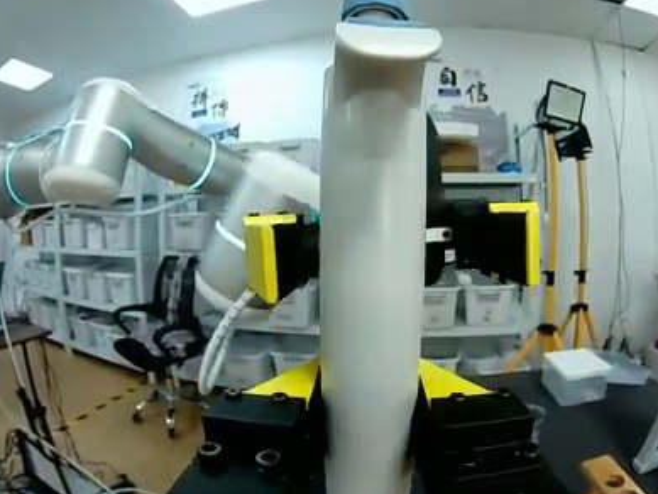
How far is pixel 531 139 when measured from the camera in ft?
6.828

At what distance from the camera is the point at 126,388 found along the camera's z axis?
210.8cm

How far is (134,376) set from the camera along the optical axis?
2329mm

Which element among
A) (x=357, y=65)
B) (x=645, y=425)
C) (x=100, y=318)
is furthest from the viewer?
(x=100, y=318)

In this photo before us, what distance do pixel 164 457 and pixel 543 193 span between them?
93.60 inches

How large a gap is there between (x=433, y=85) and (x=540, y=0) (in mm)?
1034

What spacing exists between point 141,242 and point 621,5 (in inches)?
149.31

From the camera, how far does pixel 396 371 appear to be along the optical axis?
0.078 m

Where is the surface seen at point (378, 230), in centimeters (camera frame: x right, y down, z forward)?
(1.0, -0.3, 7.4)

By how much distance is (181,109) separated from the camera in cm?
274.2

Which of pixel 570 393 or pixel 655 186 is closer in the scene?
pixel 570 393

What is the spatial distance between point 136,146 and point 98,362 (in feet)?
9.446

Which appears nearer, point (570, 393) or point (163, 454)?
point (570, 393)

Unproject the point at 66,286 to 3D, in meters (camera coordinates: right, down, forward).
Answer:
(-2.408, 0.382, 2.597)

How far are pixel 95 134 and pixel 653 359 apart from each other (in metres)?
2.899

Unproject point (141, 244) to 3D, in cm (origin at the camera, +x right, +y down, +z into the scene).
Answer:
(-133.2, -0.6, 227.7)

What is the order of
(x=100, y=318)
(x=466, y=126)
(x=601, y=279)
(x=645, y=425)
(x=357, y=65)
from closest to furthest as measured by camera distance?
(x=357, y=65) < (x=645, y=425) < (x=466, y=126) < (x=601, y=279) < (x=100, y=318)

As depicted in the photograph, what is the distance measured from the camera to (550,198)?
155.1 centimetres

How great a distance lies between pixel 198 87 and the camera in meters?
2.702

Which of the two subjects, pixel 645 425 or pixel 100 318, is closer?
pixel 645 425

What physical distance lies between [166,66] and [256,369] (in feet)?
8.979

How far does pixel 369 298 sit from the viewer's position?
0.076m

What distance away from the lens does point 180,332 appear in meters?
1.795
